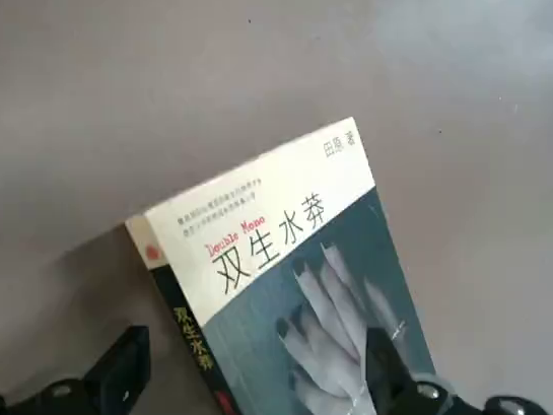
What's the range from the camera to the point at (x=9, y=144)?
15.2cm
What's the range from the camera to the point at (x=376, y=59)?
30.3cm
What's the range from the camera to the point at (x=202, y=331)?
15.2cm
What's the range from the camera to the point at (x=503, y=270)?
41.1cm
